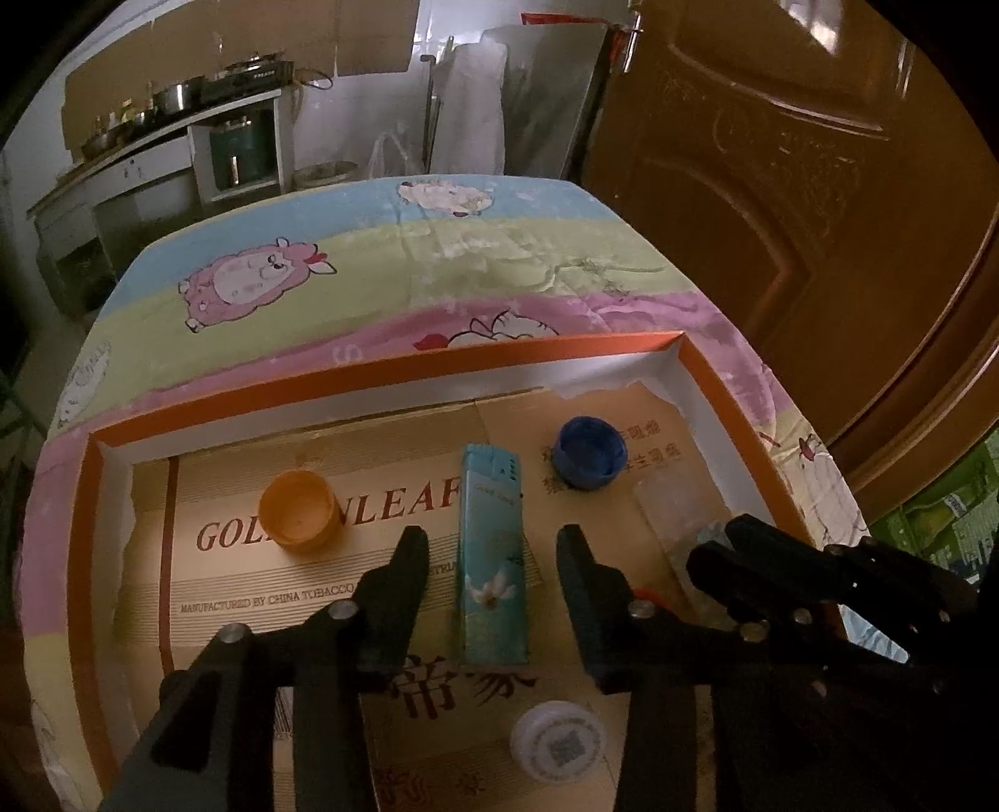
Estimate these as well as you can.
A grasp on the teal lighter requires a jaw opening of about 0.9 in.
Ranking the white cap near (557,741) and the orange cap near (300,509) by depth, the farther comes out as the orange cap.
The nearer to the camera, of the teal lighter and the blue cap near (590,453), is the teal lighter.
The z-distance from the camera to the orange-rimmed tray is 5.7 in.
